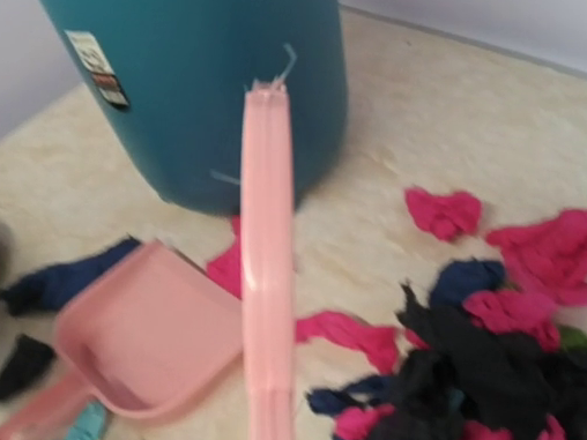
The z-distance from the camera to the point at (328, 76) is 45 cm.
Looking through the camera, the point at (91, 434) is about 39 cm away.
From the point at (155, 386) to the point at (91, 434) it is 6 cm.
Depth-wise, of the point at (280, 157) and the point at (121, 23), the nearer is the point at (280, 157).
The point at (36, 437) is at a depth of 37 cm.
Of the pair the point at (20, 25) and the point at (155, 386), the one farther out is the point at (20, 25).
